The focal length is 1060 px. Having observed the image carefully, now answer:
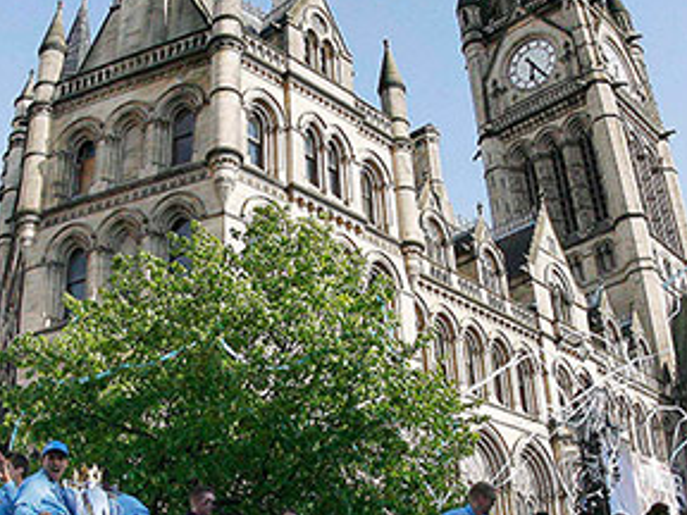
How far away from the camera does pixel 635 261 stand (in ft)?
180

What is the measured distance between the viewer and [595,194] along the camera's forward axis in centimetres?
5831

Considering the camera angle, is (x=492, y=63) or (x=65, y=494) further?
(x=492, y=63)

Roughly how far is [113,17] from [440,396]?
19.3 metres

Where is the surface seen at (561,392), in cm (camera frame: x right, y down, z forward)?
(863, 533, 4127)

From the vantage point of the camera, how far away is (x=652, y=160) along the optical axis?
201ft

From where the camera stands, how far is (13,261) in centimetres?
3214

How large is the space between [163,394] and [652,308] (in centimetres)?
3884

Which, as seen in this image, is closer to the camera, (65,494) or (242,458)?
(65,494)

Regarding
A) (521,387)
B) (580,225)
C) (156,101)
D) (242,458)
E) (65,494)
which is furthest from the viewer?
(580,225)

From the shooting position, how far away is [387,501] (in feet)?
62.8

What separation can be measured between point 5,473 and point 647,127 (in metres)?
57.8

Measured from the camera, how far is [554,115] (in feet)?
200

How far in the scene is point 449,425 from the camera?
68.9ft

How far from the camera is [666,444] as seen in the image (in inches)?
1982

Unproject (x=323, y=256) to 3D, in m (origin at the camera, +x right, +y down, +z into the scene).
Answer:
(-0.42, 0.00, 22.36)

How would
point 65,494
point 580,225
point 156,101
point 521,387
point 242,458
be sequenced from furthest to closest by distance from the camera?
point 580,225 > point 521,387 > point 156,101 > point 242,458 > point 65,494

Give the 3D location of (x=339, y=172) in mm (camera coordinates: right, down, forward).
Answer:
(-95, -2547, 32842)

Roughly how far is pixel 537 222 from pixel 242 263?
87.0 feet

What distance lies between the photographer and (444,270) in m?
36.6

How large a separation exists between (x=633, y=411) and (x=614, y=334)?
415 cm

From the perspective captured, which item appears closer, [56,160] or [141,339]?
[141,339]

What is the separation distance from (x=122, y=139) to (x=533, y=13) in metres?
38.5
